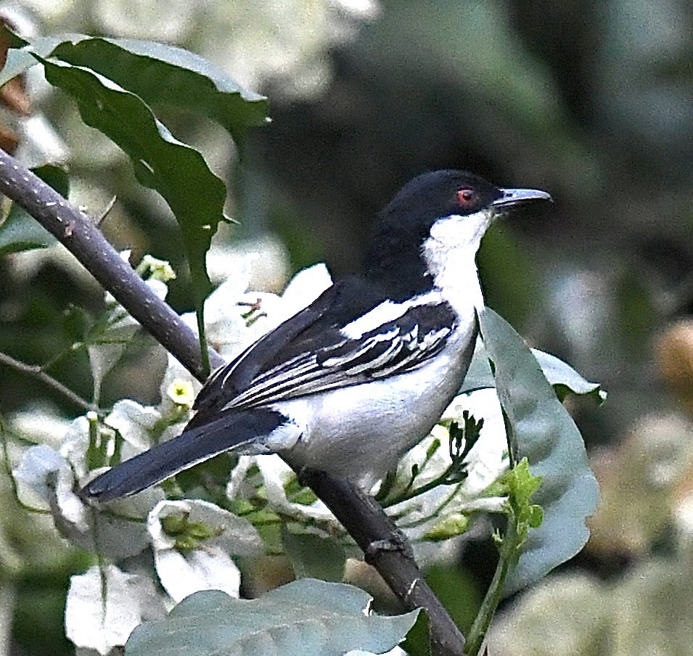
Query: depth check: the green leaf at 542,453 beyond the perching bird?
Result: no
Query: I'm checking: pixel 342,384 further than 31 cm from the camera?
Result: yes
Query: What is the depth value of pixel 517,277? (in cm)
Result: 109.9 cm
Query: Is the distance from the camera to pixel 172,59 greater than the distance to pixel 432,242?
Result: no
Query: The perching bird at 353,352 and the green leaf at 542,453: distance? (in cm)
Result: 12.4 cm
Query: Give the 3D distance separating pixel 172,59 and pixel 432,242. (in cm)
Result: 17.0 cm
